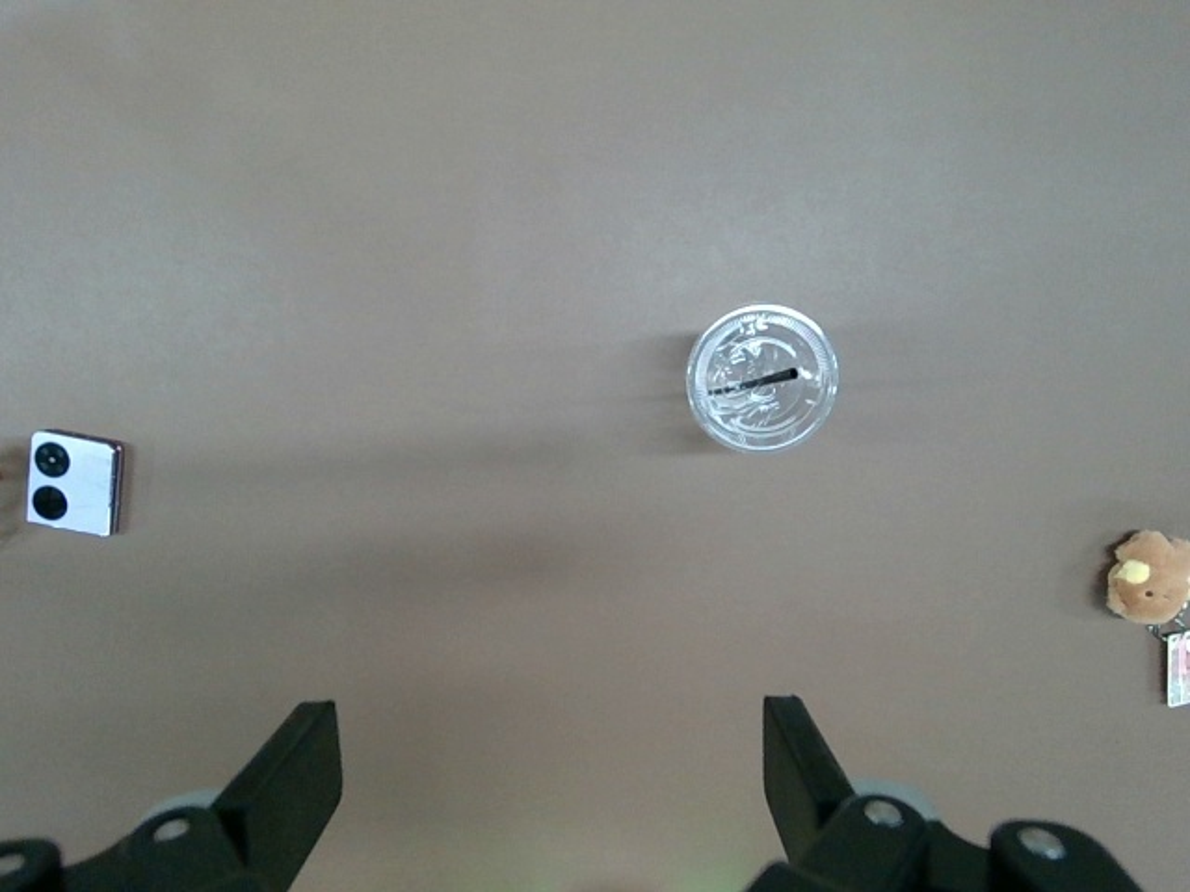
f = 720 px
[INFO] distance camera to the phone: 627 millimeters
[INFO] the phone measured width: 83 millimeters
